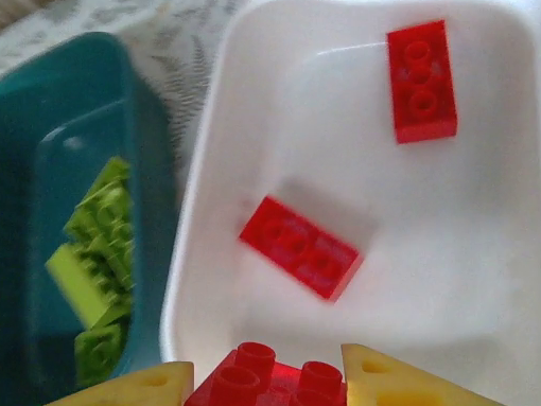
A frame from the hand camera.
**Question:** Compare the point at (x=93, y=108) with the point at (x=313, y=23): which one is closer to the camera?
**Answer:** The point at (x=313, y=23), it seems.

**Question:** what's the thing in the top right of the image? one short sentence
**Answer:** It's a red toy building brick with a row of studs.

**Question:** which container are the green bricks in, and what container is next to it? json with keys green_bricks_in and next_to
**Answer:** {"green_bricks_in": "teal tub", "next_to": "white tub"}

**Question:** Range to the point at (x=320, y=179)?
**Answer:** 0.257 m from the camera.

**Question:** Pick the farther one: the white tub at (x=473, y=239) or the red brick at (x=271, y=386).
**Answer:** The white tub is the more distant one.

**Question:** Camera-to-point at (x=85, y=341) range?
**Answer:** I'd say 0.258 m.

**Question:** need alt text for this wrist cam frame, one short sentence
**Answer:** A gripper with yellow fingers holds a toy brick above a white tub, with a teal tub alongside.

